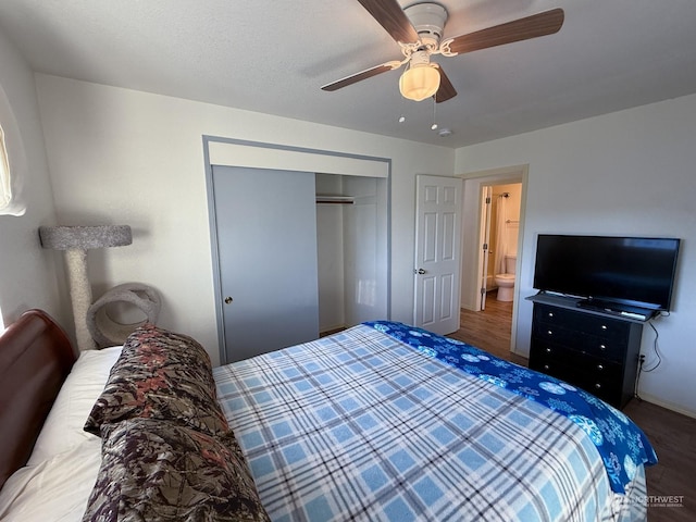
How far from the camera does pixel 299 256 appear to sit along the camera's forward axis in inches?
111

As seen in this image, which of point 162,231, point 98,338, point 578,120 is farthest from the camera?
point 578,120

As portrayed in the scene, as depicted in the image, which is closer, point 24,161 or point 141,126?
point 24,161

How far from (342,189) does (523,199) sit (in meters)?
2.15

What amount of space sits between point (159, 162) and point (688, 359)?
4.27 metres

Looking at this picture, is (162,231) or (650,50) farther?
(162,231)

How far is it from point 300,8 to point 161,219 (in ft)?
5.41

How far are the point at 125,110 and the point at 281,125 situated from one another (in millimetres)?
1089

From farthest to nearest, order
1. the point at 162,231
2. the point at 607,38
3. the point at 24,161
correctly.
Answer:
the point at 162,231 → the point at 607,38 → the point at 24,161

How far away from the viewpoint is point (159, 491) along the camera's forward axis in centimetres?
56

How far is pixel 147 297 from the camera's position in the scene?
2033 millimetres

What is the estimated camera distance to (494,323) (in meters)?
4.29

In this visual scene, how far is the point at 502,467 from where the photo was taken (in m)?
0.98

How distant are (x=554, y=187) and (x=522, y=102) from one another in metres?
1.07

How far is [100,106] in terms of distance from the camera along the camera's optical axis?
6.18 ft

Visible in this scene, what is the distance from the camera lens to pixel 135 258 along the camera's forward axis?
205 cm

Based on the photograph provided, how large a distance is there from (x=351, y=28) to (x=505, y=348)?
354cm

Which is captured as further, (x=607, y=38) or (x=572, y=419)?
(x=607, y=38)

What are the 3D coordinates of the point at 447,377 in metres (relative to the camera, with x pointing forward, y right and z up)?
(1.54, 0.53, -0.62)

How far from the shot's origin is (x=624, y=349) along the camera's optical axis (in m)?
2.22

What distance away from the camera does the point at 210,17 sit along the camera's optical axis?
1.28 m

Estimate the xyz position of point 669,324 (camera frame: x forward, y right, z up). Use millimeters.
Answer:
(2326, 2574, -510)

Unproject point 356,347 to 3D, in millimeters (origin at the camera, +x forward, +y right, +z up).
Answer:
(1937, 54, -577)
